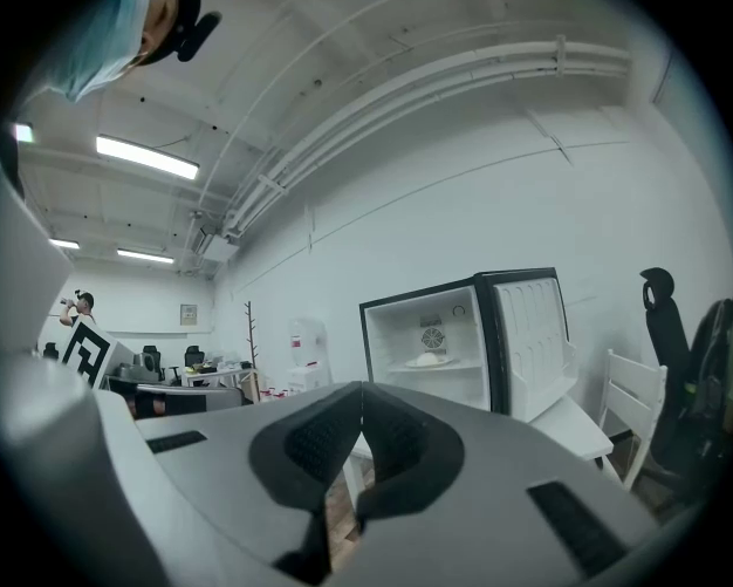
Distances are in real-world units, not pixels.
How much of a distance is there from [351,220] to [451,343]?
4.558 feet

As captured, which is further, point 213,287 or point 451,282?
point 213,287

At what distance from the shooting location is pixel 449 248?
1106mm

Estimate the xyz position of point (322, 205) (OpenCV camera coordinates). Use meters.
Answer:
(-0.502, -1.010, 1.884)

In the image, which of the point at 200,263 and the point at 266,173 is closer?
the point at 266,173

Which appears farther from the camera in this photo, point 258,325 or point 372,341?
point 258,325

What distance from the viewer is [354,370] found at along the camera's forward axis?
1384 mm

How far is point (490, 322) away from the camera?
399mm

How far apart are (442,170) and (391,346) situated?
4.535 feet

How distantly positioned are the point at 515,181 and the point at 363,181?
132.8 cm

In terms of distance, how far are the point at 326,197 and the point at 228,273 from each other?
3.088 meters

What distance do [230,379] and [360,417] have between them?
3.938 meters

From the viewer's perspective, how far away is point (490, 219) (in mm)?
974

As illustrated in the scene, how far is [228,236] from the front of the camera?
8.391 ft

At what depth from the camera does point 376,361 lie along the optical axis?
2.052ft

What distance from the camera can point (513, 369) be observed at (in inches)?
14.25

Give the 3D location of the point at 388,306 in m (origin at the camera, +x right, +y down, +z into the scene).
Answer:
(0.076, 0.045, 0.615)

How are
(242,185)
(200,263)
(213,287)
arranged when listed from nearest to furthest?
(242,185)
(200,263)
(213,287)

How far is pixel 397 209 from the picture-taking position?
1.364m

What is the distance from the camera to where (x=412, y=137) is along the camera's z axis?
1.371 metres

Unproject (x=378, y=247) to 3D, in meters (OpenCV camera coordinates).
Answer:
(0.099, -0.370, 1.407)

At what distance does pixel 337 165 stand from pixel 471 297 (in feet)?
7.181

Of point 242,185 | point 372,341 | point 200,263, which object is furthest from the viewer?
point 200,263
